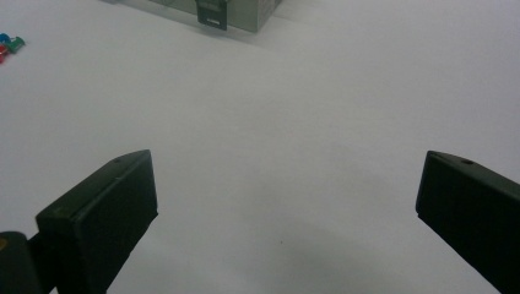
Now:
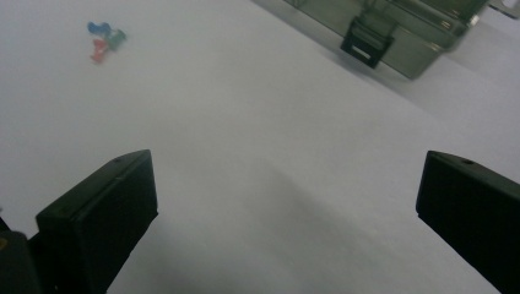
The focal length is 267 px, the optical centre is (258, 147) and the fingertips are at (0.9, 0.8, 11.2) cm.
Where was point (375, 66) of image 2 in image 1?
[226, 29]
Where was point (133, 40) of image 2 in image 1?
[32, 45]
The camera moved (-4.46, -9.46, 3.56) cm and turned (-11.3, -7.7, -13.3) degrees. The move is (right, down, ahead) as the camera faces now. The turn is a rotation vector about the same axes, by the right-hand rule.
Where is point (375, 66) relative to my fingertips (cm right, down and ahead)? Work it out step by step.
Same point in image 1: (226, 29)
Lens distortion: small
Corrected for the turn = (226, 29) rotated by (11.3, 7.7, 13.3) degrees = (298, -41)
Parallax in y = -41 − 66 = -107 px
Pixels from centre = -41 − 147 = -188 px
Depth = (focal length × move down − pixels from centre × move ahead) ÷ parallax = (267 × (-9.46) − (-188) × 3.56) ÷ (-107) = (-2525.82 − (-669.28)) ÷ (-107) = -1856.54 ÷ (-107) = 17.4 cm
Right of the camera = (x − centre x) × depth ÷ focal length = (375 − 258) × 17.4 ÷ 267 = 7.6 cm
Down from the camera = (y − centre y) × depth ÷ focal length = (66 − 147) × 17.4 ÷ 267 = -5.3 cm
From the fingertips = (right, down, depth) − fingertips = (7.6, -5.3, 17.4) − (0.9, 0.8, 11.2) = (6.7, -6.1, 6.2) cm
Would closing now pinch that exact spot? no
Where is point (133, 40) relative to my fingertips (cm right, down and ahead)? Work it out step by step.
Same point in image 1: (32, 45)
Lens distortion: small
Corrected for the turn = (32, 45) rotated by (11.3, 7.7, 13.3) degrees = (101, -56)
Parallax in y = -56 − 40 = -96 px
Pixels from centre = -56 − 147 = -203 px
Depth = (focal length × move down − pixels from centre × move ahead) ÷ parallax = (267 × (-9.46) − (-203) × 3.56) ÷ (-96) = (-2525.82 − (-722.68)) ÷ (-96) = -1803.14 ÷ (-96) = 18.8 cm
Right of the camera ≈ -9.0 cm
Down from the camera ≈ -7.6 cm
From the fingertips = (right, down, depth) − fingertips = (-9.0, -7.6, 18.8) − (0.9, 0.8, 11.2) = (-9.9, -8.4, 7.6) cm
Would closing now pinch that exact spot? no
